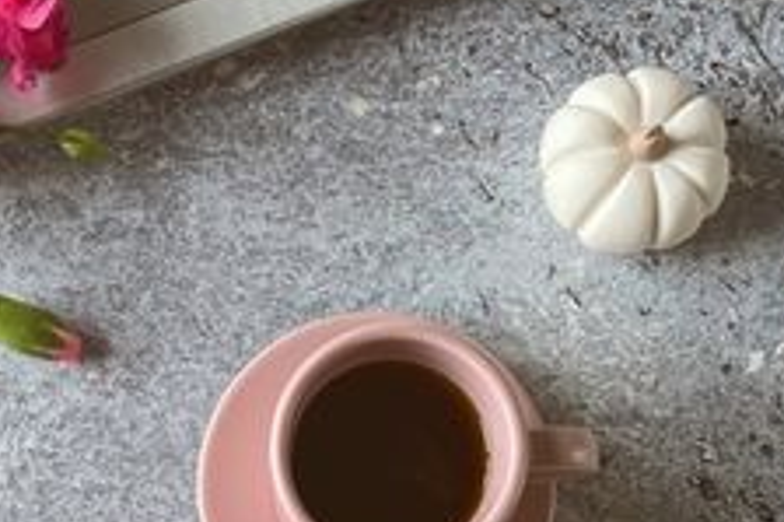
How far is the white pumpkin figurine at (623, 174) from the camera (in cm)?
68.5
